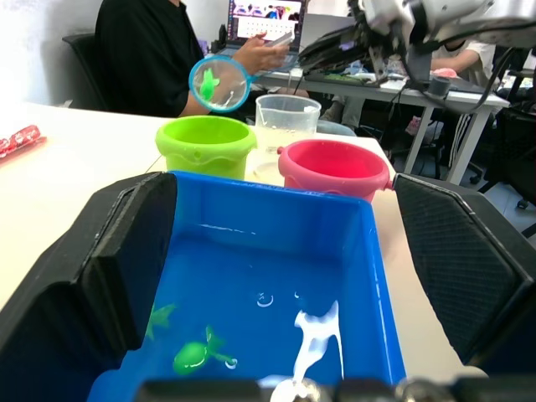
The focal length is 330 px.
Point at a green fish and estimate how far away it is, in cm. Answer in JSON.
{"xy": [194, 355], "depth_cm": 21.1}
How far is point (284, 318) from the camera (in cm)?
25.2
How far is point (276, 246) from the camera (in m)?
0.32
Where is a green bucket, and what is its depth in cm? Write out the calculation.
Pixel: (222, 152)
Edge pixels: (156, 138), (249, 150)
Span in the image = sqrt((249 - 156)^2 + (150 - 138)^2) = 94 px
Physical span: about 10.3 cm
Distance = focal length * physical span / span in the image = 330 * 10.3 / 94 = 36.2 cm
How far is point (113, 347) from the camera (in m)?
0.07
